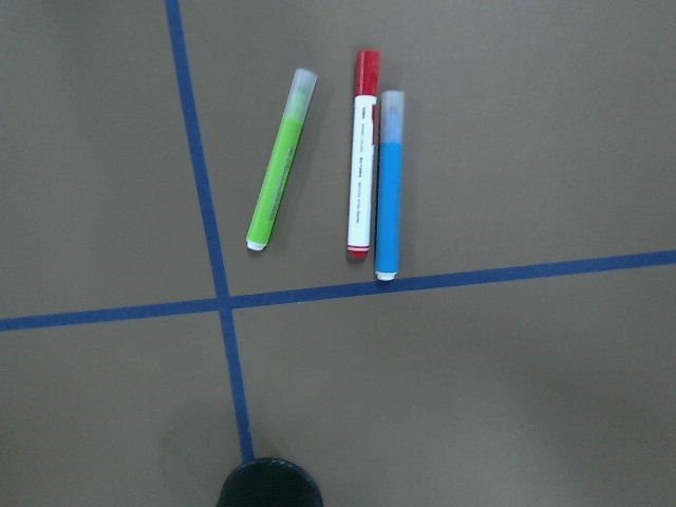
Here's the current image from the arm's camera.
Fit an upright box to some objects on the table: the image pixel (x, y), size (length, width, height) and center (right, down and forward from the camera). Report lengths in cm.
red and white marker: [368, 61]; [14.5, 1.8, 1.5]; [1.8, -6.9, 35.2] cm
green marker: [288, 133]; [13.4, 1.7, 1.6]; [-4.1, -6.7, 35.7] cm

